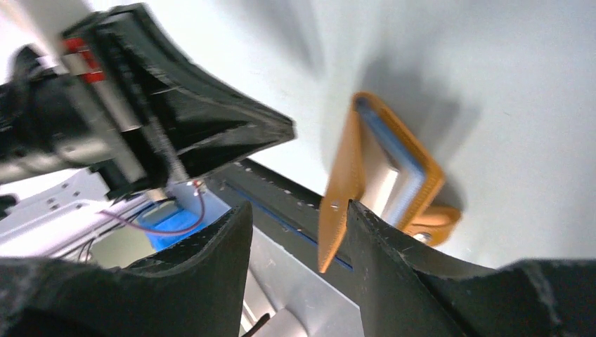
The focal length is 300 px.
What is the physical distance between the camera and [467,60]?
140 mm

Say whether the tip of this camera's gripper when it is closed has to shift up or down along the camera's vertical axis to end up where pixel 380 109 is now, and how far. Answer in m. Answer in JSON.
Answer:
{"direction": "up", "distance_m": 0.054}

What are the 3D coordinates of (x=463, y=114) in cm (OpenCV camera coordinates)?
(8.4, -2.9, 15.4)

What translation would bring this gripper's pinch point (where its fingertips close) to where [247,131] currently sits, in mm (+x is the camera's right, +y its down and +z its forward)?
(-34, -43, 52)

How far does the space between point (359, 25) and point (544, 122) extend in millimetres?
104

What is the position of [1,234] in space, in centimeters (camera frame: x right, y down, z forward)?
(-36.9, 8.0, 37.1)

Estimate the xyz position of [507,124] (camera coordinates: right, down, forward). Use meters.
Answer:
(0.098, -0.021, 0.141)

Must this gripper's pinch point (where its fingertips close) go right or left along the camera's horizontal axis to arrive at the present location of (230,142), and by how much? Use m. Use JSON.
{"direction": "left", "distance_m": 0.046}

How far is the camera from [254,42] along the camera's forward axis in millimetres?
252

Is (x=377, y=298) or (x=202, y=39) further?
(x=202, y=39)

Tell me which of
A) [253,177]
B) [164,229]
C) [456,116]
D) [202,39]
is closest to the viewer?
[456,116]

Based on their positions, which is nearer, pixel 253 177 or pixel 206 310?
pixel 206 310

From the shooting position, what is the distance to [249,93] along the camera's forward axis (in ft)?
0.981

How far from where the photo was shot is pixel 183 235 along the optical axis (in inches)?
28.11

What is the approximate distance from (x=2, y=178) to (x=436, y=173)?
0.808 ft

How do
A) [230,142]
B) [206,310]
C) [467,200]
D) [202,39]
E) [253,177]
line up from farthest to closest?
[253,177] → [202,39] → [230,142] → [467,200] → [206,310]

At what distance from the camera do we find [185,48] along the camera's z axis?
35.5 cm

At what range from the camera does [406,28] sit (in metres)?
0.154

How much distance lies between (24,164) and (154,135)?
0.248 ft

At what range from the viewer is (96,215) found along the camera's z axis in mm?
776

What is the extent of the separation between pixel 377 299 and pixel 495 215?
11.8cm

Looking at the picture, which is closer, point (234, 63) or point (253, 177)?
point (234, 63)

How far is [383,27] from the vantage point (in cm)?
16.3

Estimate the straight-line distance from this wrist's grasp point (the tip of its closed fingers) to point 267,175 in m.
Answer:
0.215

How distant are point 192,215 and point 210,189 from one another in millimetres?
296

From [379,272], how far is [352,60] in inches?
5.56

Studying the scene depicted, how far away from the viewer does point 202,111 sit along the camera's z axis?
18.5cm
